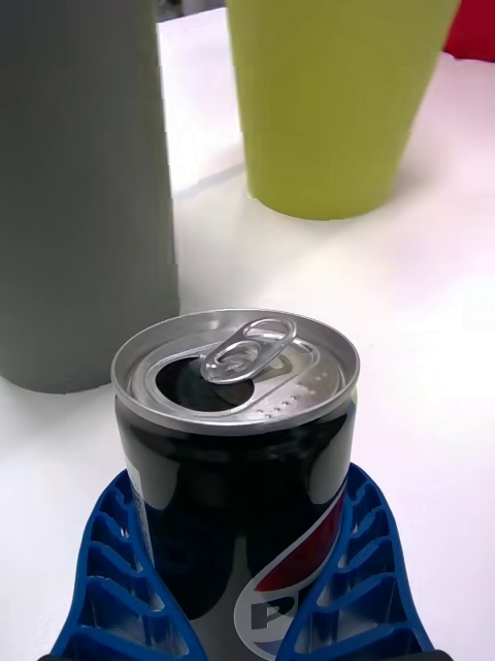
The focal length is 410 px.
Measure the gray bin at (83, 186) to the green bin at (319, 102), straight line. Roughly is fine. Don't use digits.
two hundred seventeen millimetres
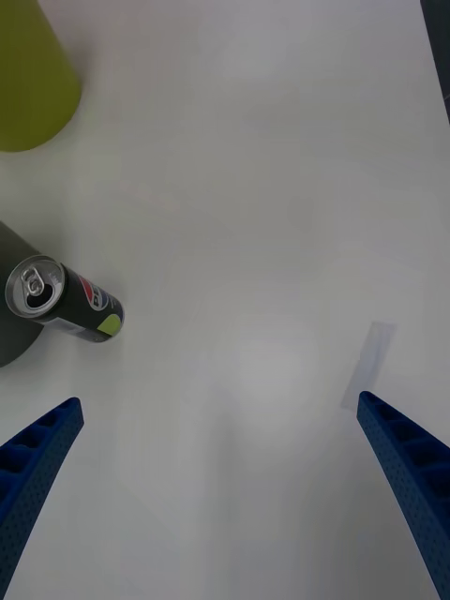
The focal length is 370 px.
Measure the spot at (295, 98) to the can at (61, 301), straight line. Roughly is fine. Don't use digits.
three hundred thirty-eight millimetres
